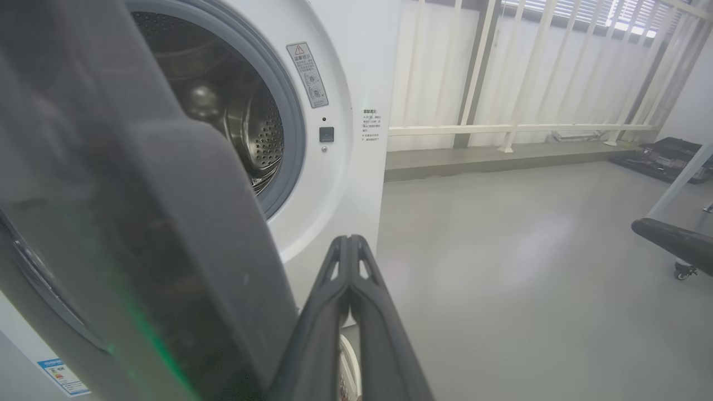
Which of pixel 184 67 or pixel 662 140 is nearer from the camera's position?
pixel 184 67

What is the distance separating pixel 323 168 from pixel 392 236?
56.4 cm

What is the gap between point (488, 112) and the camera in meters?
1.32

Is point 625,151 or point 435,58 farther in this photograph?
point 625,151

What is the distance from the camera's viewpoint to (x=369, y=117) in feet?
1.26

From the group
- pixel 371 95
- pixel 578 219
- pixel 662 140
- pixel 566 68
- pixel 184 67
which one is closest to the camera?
pixel 371 95

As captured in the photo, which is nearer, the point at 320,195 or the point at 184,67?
the point at 320,195

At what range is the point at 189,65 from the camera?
1.721 ft

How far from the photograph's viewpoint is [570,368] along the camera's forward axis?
21.96 inches

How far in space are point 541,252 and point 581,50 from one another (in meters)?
1.01

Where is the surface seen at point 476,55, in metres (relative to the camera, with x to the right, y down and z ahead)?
(0.517, -0.584, 1.169)

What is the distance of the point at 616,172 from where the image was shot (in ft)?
4.83

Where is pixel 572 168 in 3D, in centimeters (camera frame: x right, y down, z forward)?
(120.7, -13.6, 151.2)

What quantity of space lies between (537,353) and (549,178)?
107.3 centimetres

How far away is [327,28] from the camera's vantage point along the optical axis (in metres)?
0.31

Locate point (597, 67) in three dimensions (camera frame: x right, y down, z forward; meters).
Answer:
(1.169, -0.607, 1.290)

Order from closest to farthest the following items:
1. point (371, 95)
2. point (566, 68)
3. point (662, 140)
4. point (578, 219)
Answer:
point (371, 95)
point (578, 219)
point (566, 68)
point (662, 140)

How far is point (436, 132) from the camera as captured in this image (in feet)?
4.32

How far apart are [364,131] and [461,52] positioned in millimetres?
1052

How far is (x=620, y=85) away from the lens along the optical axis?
138.0 centimetres

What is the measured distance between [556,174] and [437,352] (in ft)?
4.21

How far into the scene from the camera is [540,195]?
122.4cm

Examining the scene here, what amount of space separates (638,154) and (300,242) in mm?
2070
